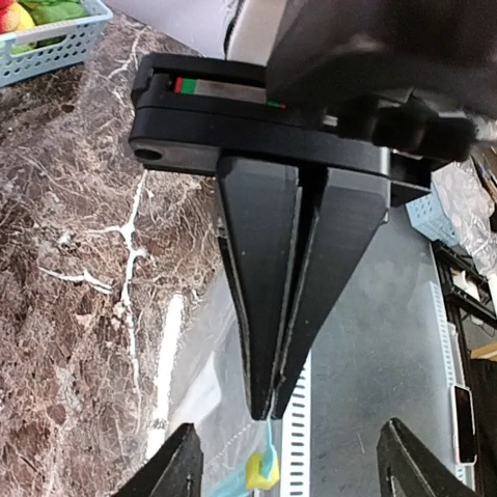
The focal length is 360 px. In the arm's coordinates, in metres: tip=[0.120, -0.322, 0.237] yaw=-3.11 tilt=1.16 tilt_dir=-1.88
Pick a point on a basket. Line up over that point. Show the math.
Basket: pixel (4, 70)
Going straight down, the gripper lands at: (122, 448)
Offset right in the image ≈ -0.249 m
Offset up in the image ≈ 0.312 m
Image right, in the arm's axes = (cos(yaw), sin(yaw)) = (cos(-3.11), sin(-3.11)) = (-1.000, -0.032)
Image up, in the arm's axes = (-sin(yaw), cos(yaw)) = (0.032, -1.000)
Move = offset right × image right + offset up × image up = -0.249 × (-1.000, -0.032) + 0.312 × (0.032, -1.000) = (0.259, -0.304) m
New position = tip + move = (0.120, -0.322) + (0.259, -0.304) = (0.379, -0.626) m
Distance to move = √(0.259² + (-0.304)²) = 0.399 m
Lined up before moving (within 0.02 m)? 0.399 ≥ 0.02, so no
